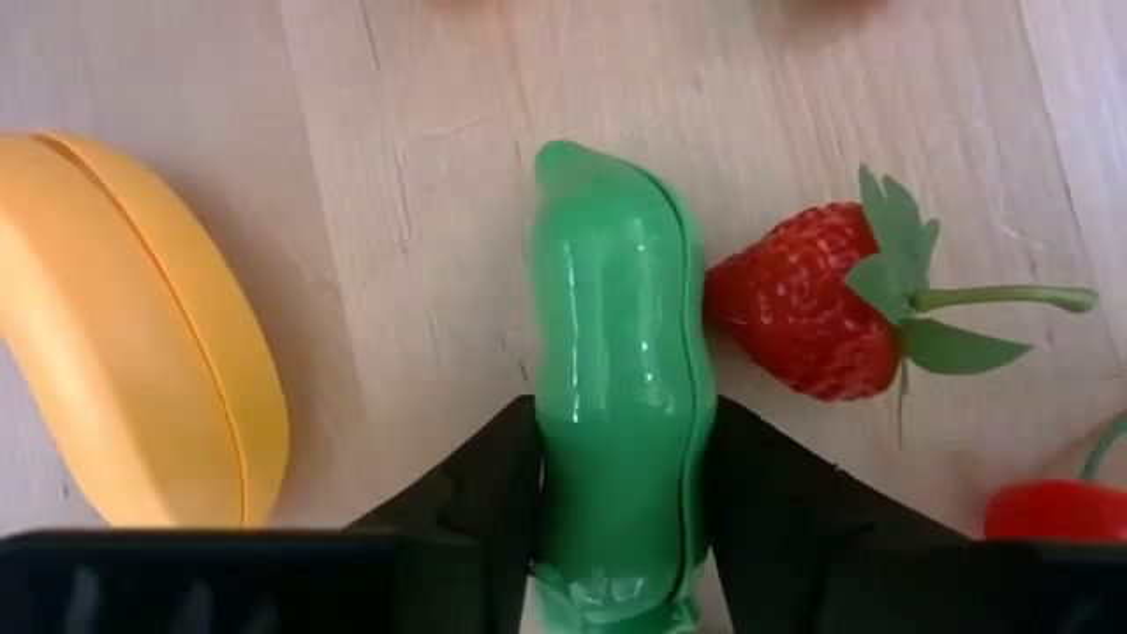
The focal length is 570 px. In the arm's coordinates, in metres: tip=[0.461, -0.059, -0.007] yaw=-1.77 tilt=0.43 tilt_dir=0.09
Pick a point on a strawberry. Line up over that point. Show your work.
Strawberry: pixel (802, 317)
Spot straight below the gripper: (621, 422)
Error right in the picture: about 0.027 m
Error up in the picture: about 0.018 m
Picture right, in the arm's axes = (cos(yaw), sin(yaw)) = (cos(-1.77), sin(-1.77)) = (-0.198, -0.980)
Picture up, in the arm's axes = (-sin(yaw), cos(yaw)) = (0.980, -0.198)
Move = error right * picture right + error up * picture up = 0.027 * (-0.198, -0.980) + 0.018 * (0.980, -0.198) = (0.012, -0.030) m
Goal = tip + move = (0.461, -0.059) + (0.012, -0.030) = (0.473, -0.089) m
Distance to move = sqrt(0.012^2 + (-0.030)^2) = 0.032 m
Already lined up (within 0.02 m)? 0.032 >= 0.02, so no
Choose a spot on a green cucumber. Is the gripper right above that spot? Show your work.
Green cucumber: pixel (617, 372)
Spot straight below the gripper: (621, 422)
Error right in the picture: about 0.001 m
Error up in the picture: about 0.010 m
Picture right, in the arm's axes = (cos(yaw), sin(yaw)) = (cos(-1.77), sin(-1.77)) = (-0.198, -0.980)
Picture up, in the arm's axes = (-sin(yaw), cos(yaw)) = (0.980, -0.198)
Move = error right * picture right + error up * picture up = 0.001 * (-0.198, -0.980) + 0.010 * (0.980, -0.198) = (0.010, -0.003) m
Goal = tip + move = (0.461, -0.059) + (0.010, -0.003) = (0.471, -0.062) m
Distance to move = sqrt(0.010^2 + (-0.003)^2) = 0.010 m
Lined up (within 0.02 m)? 0.010 < 0.02, so yes
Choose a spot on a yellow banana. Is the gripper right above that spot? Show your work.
Yellow banana: pixel (143, 335)
Spot straight below the gripper: (621, 422)
Error right in the picture: about -0.069 m
Error up in the picture: about 0.016 m
Picture right, in the arm's axes = (cos(yaw), sin(yaw)) = (cos(-1.77), sin(-1.77)) = (-0.198, -0.980)
Picture up, in the arm's axes = (-sin(yaw), cos(yaw)) = (0.980, -0.198)
Move = error right * picture right + error up * picture up = -0.069 * (-0.198, -0.980) + 0.016 * (0.980, -0.198) = (0.029, 0.064) m
Goal = tip + move = (0.461, -0.059) + (0.029, 0.064) = (0.490, 0.005) m
Distance to move = sqrt(0.029^2 + 0.064^2) = 0.070 m
Lined up (within 0.02 m)? 0.070 >= 0.02, so no
